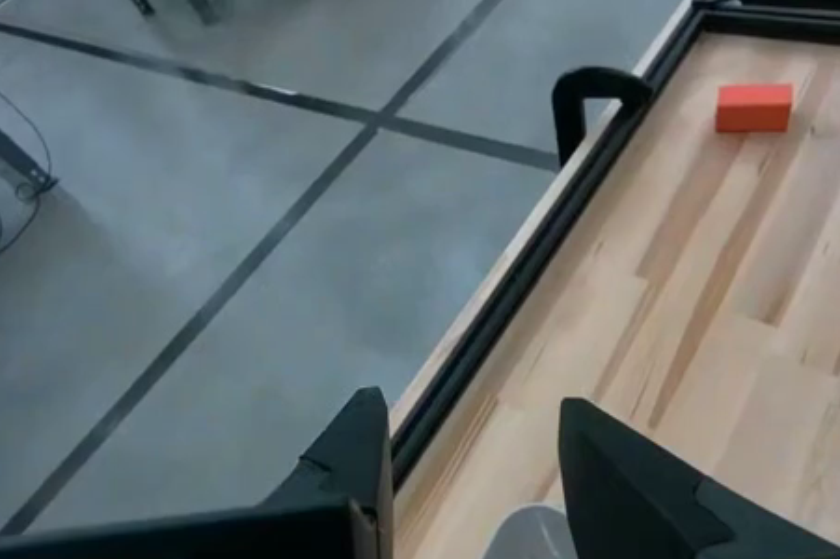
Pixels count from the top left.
Q1. what is distance of the red block at pixel x=751, y=105 to the camera
Write numbers in words.
A1. Fifty-three centimetres

Q2. Confirm or deny: the red block at pixel x=751, y=105 is wider than 3 centimetres.
A2. Yes

Q3. What is the true length of the red block at pixel x=751, y=105, not its size in pixels? Write numbers in words.
A3. Six centimetres

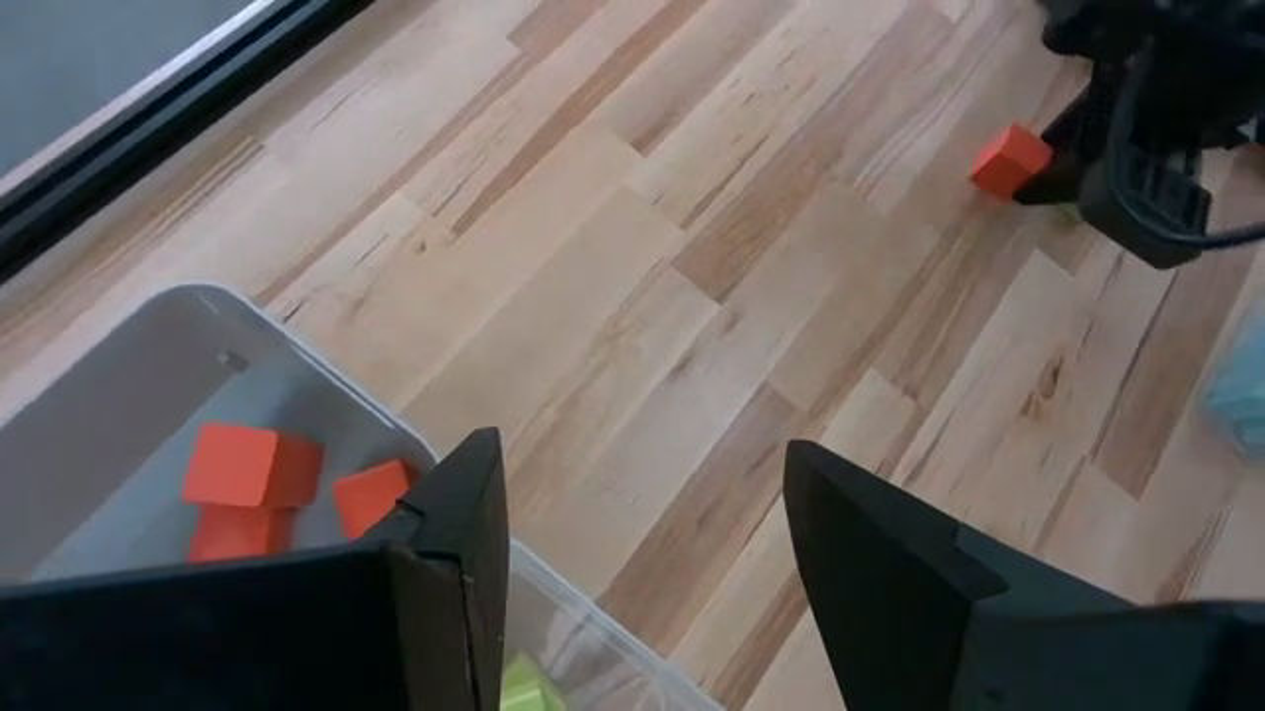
Q4. what is distance of the red block at pixel x=252, y=465 to the camera
Write numbers in words.
A4. Twenty-five centimetres

